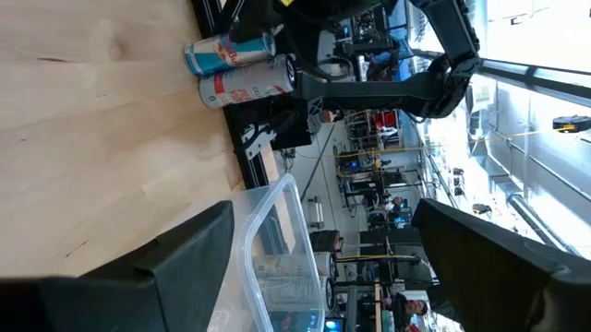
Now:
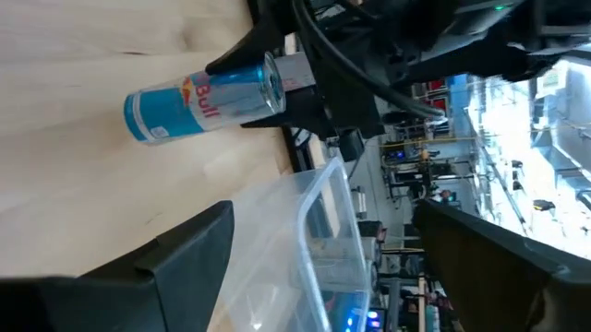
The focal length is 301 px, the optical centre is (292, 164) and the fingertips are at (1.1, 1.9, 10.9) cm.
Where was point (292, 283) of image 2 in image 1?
[244, 305]
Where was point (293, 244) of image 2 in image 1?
[240, 269]
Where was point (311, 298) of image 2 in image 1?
[259, 324]
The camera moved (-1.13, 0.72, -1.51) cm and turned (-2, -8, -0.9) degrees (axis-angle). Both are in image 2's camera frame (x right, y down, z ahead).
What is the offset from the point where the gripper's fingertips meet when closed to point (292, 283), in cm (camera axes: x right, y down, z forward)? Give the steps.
Same point in image 1: (244, 305)
Lens distortion: small
Corrected for the turn = (244, 305) rotated by (2, 8, 0.9) degrees = (285, 290)
Parallax in x = 285 - 292 = -7 px, too small to triangulate
Depth by eye ~ 31.4 cm
Right of the camera = (x - centre x) * depth / focal length = (292 - 292) * 31.4 / 301 = 0.0 cm
Down from the camera = (y - centre y) * depth / focal length = (283 - 164) * 31.4 / 301 = 12.4 cm
Offset = (right, down, depth) - fingertips = (0.0, 12.4, 31.4) - (1.1, 1.9, 10.9) = (-1.1, 10.5, 20.5) cm
Would closing now pinch that exact spot? no
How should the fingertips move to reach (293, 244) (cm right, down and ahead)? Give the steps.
Same point in image 1: (240, 269)
Lens distortion: small
Corrected for the turn = (240, 269) rotated by (2, 8, 0.9) degrees = (281, 255)
Parallax in x = 281 - 293 = -12 px
Pixels from centre = 281 - 292 = -11 px
Depth = (focal length * move right - pixels from centre * move ahead) / parallax = (301 * (-1.13) - (-11) * (-1.51)) / (-12) = (-340.13 - 16.61) / (-12) = -356.74 / (-12) = 29.7 cm
Right of the camera = (x - centre x) * depth / focal length = (293 - 292) * 29.7 / 301 = 0.1 cm
Down from the camera = (y - centre y) * depth / focal length = (244 - 164) * 29.7 / 301 = 7.9 cm
Offset = (right, down, depth) - fingertips = (0.1, 7.9, 29.7) - (1.1, 1.9, 10.9) = (-1.0, 6.0, 18.8) cm
Would closing now pinch that exact spot? no
